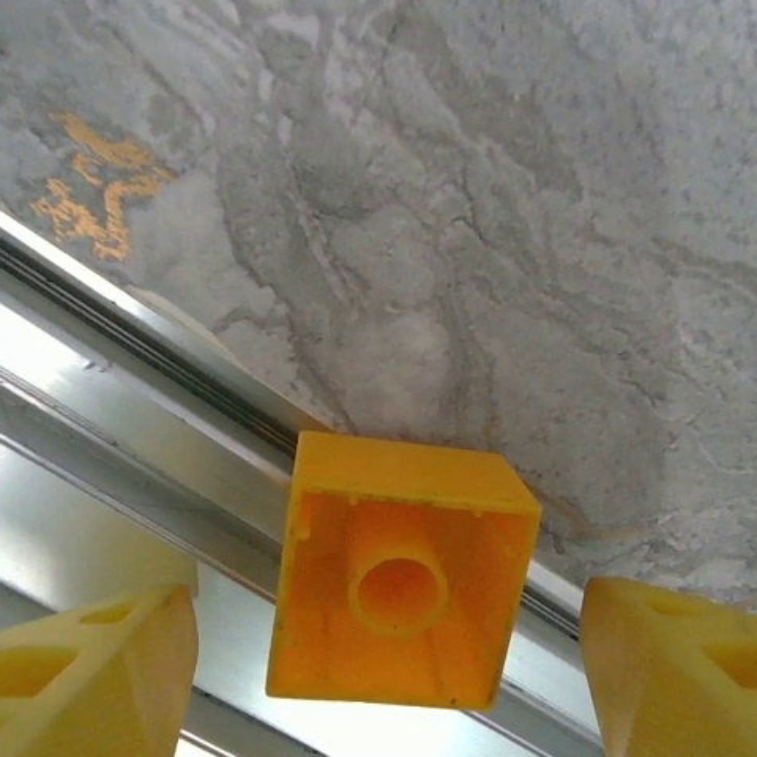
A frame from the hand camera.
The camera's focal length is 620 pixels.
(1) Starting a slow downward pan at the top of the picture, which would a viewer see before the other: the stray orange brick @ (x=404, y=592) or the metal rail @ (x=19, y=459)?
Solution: The metal rail
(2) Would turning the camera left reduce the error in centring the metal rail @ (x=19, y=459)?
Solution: Yes
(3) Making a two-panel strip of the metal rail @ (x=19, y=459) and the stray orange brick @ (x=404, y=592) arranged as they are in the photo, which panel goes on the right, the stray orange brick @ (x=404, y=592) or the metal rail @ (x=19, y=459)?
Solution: The stray orange brick
